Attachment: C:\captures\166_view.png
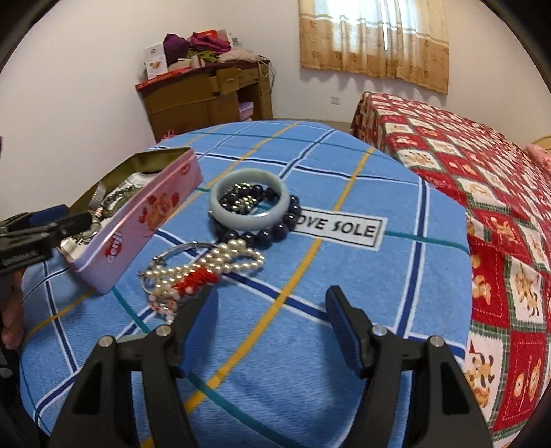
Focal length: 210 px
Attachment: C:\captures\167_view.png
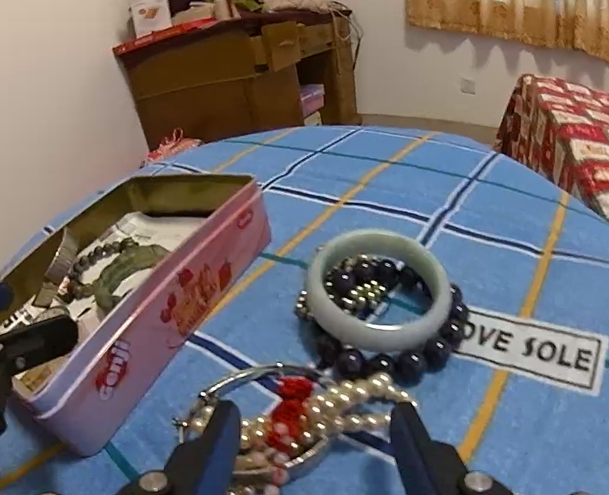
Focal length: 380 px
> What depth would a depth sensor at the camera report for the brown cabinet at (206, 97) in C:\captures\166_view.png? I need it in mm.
roughly 989 mm
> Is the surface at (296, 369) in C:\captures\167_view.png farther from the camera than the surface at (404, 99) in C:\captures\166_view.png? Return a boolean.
false
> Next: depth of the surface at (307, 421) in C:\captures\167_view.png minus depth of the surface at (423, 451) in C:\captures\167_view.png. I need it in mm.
roughly 45 mm
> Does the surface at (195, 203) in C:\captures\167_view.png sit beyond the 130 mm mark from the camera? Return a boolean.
true
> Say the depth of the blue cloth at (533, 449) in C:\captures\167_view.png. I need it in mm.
roughly 110 mm
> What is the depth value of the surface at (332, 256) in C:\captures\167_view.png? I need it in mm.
roughly 191 mm
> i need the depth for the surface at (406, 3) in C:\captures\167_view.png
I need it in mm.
roughly 1677 mm
